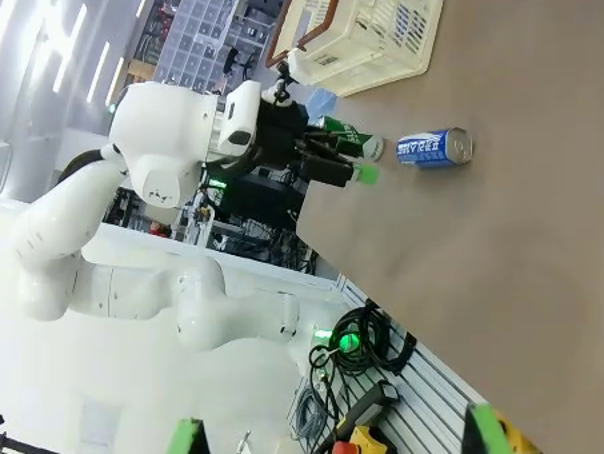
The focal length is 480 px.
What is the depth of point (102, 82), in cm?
440.7
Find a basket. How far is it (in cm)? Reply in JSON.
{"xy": [366, 7], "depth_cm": 74.2}
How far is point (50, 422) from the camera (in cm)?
132.8
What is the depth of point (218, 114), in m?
0.54
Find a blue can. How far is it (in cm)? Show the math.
Location: (435, 147)
Endpoints: (432, 132), (436, 168)
Apparent span = sqrt((436 - 432)**2 + (168 - 132)**2) = 36 px
True span ~ 5.5 cm
Distance = focal length * true span / apparent span = 480 * 5.5 / 36 = 73.3 cm
